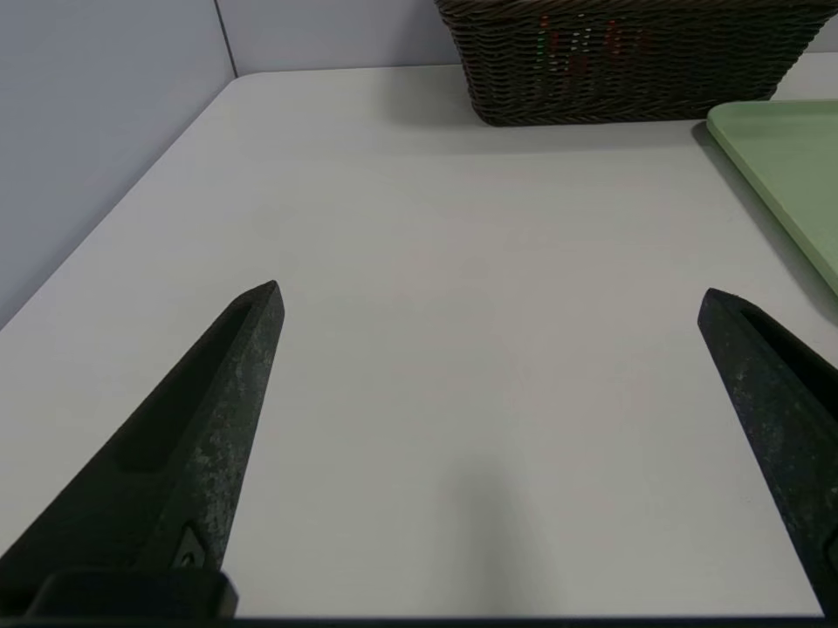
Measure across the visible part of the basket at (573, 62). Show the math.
Real span ≈ 24.3 cm
Edge pixels: (463, 62), (793, 62)
Span in the image = 793 - 463 = 330 px
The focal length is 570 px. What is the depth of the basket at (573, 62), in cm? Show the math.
Distance = focal length * real span / span in the image = 570 * 24.3 / 330 = 42.0 cm
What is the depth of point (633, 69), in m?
0.41
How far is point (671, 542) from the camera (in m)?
0.18
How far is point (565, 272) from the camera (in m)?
0.30
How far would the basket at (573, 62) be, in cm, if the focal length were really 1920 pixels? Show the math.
Distance = focal length * real span / span in the image = 1920 * 24.3 / 330 = 141.4 cm
